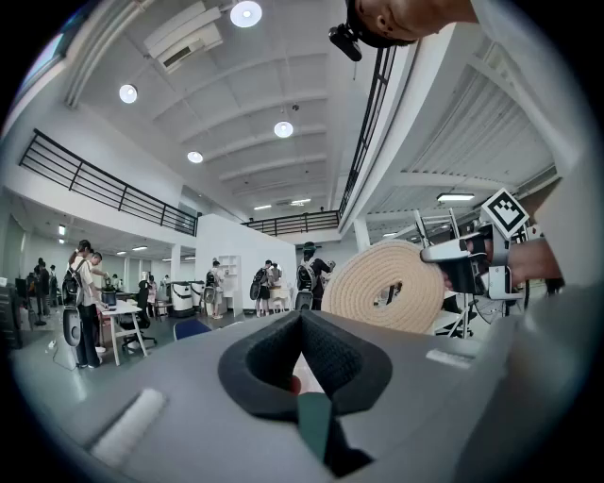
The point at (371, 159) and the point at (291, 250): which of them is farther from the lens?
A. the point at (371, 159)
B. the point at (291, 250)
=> B
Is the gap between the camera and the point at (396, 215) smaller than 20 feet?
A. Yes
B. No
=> A
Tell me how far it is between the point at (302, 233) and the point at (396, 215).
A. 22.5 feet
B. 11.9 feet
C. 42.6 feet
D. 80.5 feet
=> B
